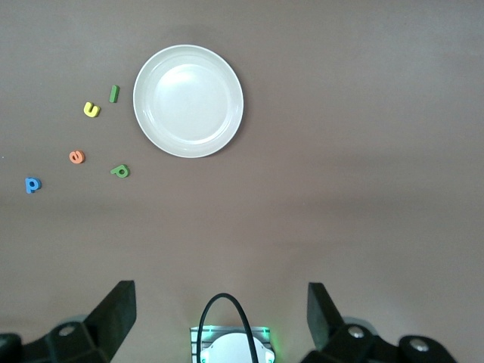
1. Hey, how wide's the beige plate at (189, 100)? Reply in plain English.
My estimate is 20.0 cm.
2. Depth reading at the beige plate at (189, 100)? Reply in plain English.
About 54.6 cm.
